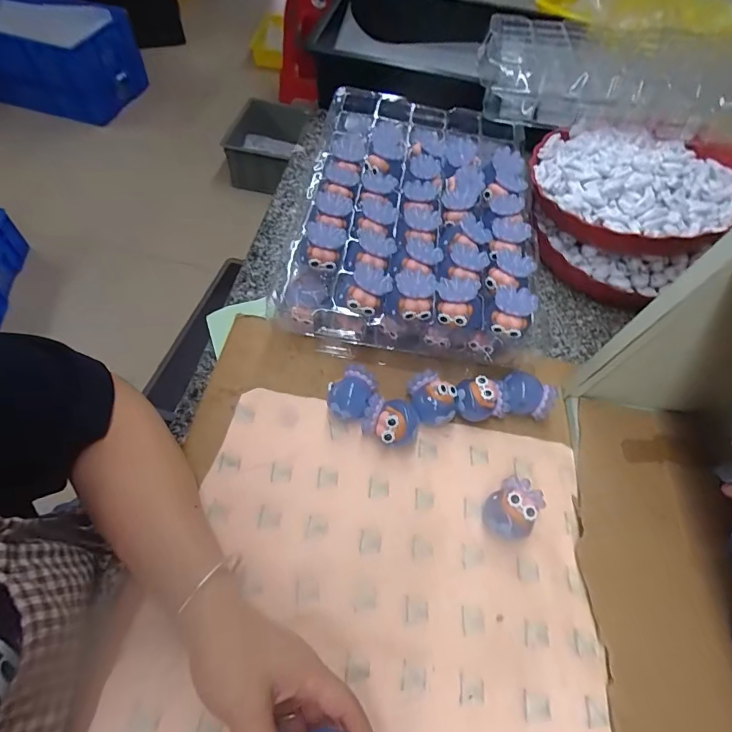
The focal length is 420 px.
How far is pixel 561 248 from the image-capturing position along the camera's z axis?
50.7 centimetres

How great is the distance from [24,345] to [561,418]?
18.18 inches

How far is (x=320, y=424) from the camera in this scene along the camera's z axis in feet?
1.289

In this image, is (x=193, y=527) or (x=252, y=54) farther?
(x=252, y=54)

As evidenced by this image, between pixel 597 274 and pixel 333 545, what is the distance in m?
0.415

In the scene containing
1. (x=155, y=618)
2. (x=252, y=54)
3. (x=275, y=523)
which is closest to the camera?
(x=155, y=618)

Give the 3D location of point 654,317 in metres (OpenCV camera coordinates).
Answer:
(0.223, -0.037, 0.321)

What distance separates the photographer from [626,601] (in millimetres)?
332

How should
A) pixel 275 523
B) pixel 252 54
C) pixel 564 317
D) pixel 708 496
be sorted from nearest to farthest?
pixel 275 523
pixel 708 496
pixel 564 317
pixel 252 54

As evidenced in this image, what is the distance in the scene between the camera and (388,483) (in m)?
0.374

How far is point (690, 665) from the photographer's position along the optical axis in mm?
310

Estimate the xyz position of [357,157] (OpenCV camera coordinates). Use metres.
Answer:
(-0.009, -0.236, 0.470)

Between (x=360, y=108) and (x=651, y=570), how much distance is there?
0.621 m

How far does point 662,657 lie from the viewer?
0.313 m

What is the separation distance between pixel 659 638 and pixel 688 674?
0.085 ft

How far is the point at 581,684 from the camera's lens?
1.003ft

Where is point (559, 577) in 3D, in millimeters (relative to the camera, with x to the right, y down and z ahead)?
(160, 174, 343)

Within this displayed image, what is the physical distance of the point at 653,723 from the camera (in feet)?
0.963

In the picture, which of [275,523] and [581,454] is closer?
[275,523]

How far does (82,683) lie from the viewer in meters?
0.275

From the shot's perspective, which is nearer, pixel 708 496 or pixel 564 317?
pixel 708 496

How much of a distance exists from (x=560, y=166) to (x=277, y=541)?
49.1 cm

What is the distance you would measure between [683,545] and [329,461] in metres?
0.314
